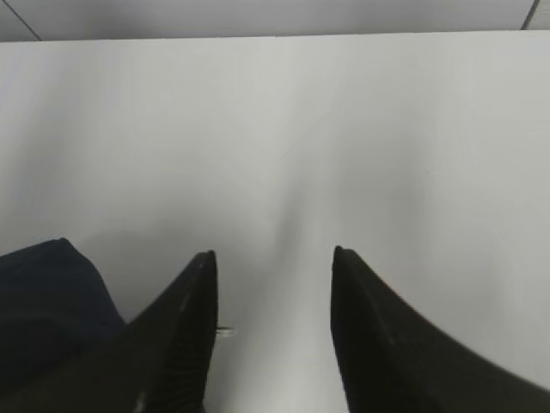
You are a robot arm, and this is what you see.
pixel (49, 98) camera depth ... 32.4 centimetres
pixel (287, 121) depth value ... 28.2 centimetres
pixel (171, 305) observed depth ... 8.8 centimetres
pixel (186, 237) distance from viewpoint ... 26.5 centimetres
range pixel (343, 206) to pixel (177, 177) ... 11.1 centimetres
pixel (186, 237) ↔ pixel (430, 103) distance ... 17.5 centimetres
pixel (343, 206) depth ... 25.5 centimetres
